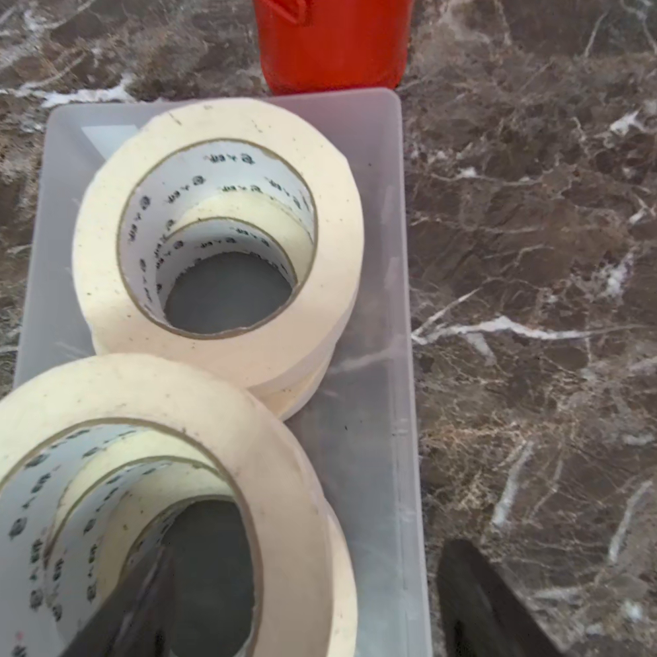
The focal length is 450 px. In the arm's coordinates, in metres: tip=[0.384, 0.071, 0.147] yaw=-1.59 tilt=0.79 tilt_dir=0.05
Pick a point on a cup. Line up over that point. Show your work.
Cup: pixel (327, 6)
Going straight down, the gripper lands at: (305, 559)
Error right in the picture ≈ 0.009 m
Error up in the picture ≈ 0.212 m
Picture right, in the arm's axes = (cos(yaw), sin(yaw)) = (cos(-1.59), sin(-1.59)) = (-0.019, -1.000)
Picture up, in the arm's axes = (-sin(yaw), cos(yaw)) = (1.000, -0.019)
Move = error right * picture right + error up * picture up = 0.009 * (-0.019, -1.000) + 0.212 * (1.000, -0.019) = (0.212, -0.013) m
New position = tip + move = (0.384, 0.071) + (0.212, -0.013) = (0.596, 0.058) m
Distance to move = sqrt(0.212^2 + (-0.013)^2) = 0.212 m
Already lined up (within 0.02 m)? 0.212 >= 0.02, so no
